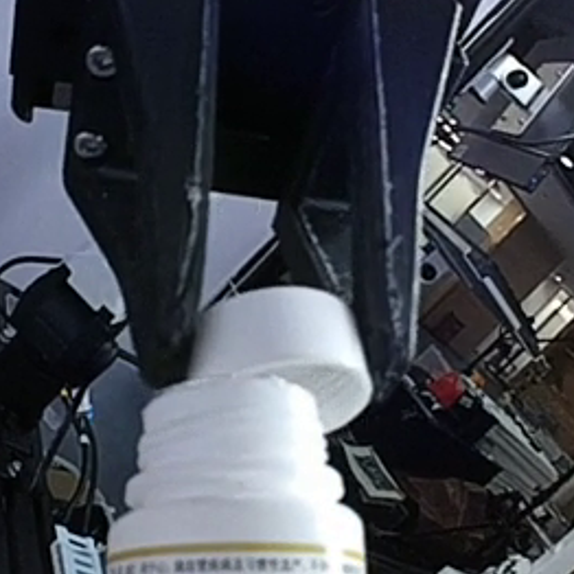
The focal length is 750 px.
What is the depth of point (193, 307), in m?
0.108
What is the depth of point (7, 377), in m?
0.608
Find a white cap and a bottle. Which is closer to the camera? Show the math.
White cap: at (294, 336), depth ≈ 10.2 cm
Bottle: at (235, 555), depth ≈ 7.8 cm
Comparison: 7.8 < 10.2
Answer: bottle
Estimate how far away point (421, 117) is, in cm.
12.6
